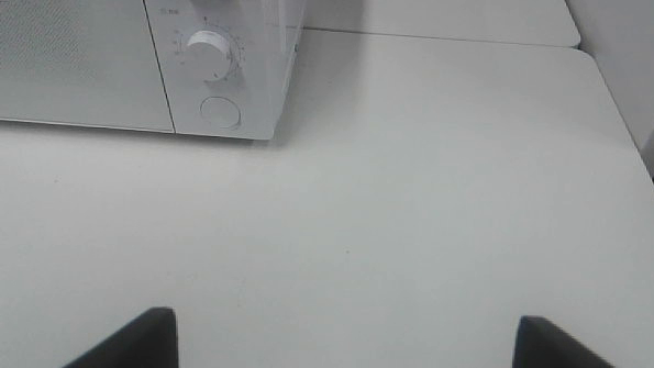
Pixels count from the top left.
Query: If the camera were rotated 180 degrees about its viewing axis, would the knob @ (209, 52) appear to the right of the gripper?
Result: Yes
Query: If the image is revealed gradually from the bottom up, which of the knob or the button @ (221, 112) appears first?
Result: The button
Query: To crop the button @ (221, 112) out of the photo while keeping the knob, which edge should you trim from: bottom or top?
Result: Bottom
